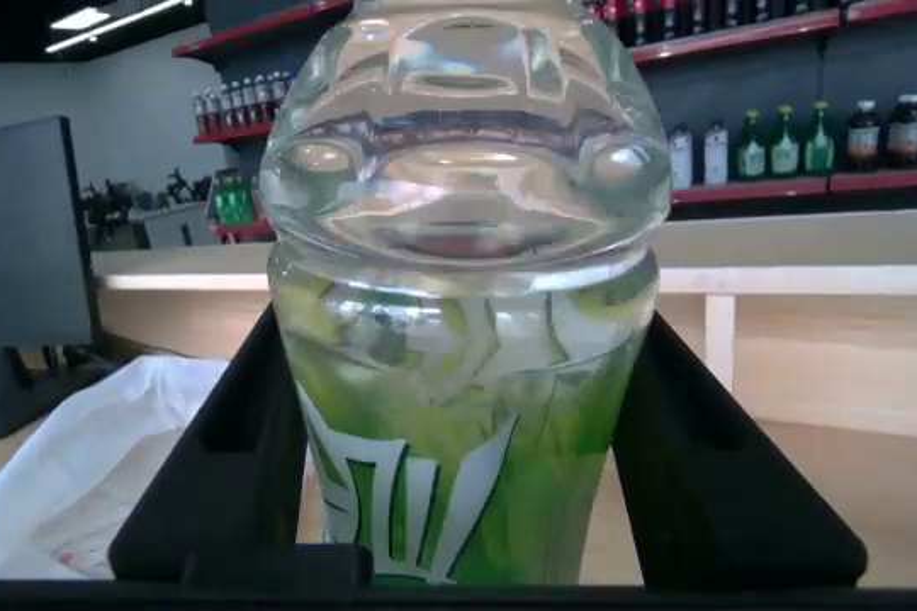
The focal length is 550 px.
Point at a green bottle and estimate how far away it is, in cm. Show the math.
Location: (817, 138)
Endpoints: (818, 102), (818, 175)
Size in pixels = 175 - 102 = 73 px
Physical size ≈ 20.9 cm
Distance from the camera = focal length * physical size / size in pixels = 550 * 20.9 / 73 = 157.5 cm
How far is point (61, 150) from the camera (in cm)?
66.7
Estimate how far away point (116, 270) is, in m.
0.751
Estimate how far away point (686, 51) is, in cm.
162.2
